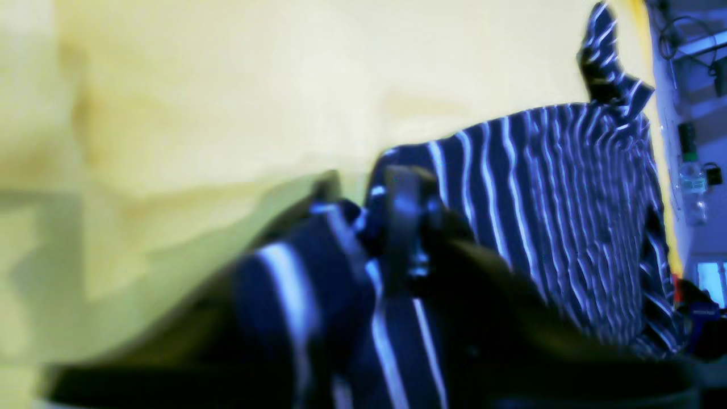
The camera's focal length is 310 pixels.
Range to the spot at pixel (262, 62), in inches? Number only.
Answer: 4.3
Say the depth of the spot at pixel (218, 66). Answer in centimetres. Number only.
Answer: 10.0
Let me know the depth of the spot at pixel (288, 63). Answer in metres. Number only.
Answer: 0.115
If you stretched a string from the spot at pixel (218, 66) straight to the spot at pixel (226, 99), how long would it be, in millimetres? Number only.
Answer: 11
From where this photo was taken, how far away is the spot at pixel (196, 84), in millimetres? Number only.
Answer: 96
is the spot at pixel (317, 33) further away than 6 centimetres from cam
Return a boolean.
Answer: true
